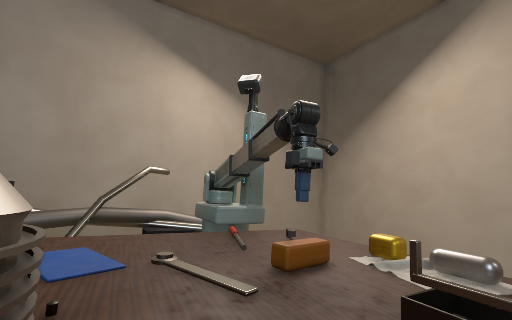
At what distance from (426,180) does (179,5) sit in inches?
101.28

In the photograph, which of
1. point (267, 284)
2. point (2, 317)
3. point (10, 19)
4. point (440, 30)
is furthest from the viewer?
point (440, 30)

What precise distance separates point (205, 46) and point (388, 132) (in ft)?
6.23

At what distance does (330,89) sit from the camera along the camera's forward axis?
3.14m

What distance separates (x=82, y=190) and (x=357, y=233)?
243.4cm

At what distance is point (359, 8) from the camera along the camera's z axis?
2260 mm

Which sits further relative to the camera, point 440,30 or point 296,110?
point 440,30

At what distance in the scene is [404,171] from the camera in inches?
89.02

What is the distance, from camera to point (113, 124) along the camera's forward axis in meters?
2.05

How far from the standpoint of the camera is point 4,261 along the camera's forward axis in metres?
0.15

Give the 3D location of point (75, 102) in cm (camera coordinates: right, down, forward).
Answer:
(-133.6, -42.6, 194.0)

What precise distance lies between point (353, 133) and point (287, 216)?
3.700 ft

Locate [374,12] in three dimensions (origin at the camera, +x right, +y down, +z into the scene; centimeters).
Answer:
(104.0, -129.4, 230.0)

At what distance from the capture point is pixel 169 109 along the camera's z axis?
2.28 m

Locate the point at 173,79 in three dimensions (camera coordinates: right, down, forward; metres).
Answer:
(-0.730, -0.712, 2.319)

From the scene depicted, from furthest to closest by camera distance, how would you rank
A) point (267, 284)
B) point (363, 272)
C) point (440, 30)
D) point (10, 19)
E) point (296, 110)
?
point (440, 30), point (10, 19), point (296, 110), point (363, 272), point (267, 284)

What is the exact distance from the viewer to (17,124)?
1766mm

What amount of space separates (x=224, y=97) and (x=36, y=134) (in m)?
1.49

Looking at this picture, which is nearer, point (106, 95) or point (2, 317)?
point (2, 317)

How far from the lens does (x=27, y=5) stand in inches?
72.63

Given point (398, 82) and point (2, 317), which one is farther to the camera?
point (398, 82)

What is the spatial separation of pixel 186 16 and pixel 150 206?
174.6 cm

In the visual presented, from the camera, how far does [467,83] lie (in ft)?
6.31
